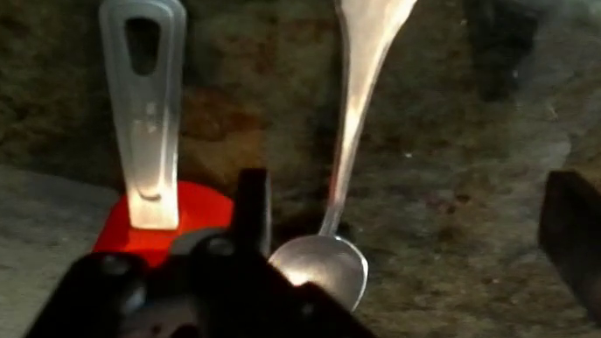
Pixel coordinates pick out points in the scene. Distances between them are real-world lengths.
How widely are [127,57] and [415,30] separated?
7.1 centimetres

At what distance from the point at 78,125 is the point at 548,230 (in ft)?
0.436

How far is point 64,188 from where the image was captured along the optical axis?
21.3cm

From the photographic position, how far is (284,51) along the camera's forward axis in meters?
0.163

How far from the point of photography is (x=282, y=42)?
0.161 meters

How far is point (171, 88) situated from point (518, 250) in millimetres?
148

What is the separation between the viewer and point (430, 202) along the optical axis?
216 mm

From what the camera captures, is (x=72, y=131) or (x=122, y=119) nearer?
(x=122, y=119)

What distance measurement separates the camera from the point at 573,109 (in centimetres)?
17.9

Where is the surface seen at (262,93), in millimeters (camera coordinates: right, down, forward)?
(-10, -21, 175)

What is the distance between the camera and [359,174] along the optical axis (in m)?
0.205

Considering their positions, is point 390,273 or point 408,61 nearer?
point 408,61

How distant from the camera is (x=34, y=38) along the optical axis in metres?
0.161

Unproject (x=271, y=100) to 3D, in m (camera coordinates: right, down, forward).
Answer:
(-0.008, -0.019, 0.178)

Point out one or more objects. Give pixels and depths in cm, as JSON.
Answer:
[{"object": "counter", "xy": [255, 10], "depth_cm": 15.3}]

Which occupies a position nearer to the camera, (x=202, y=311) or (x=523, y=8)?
(x=202, y=311)

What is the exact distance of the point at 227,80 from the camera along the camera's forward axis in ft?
0.564

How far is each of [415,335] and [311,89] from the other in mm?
168
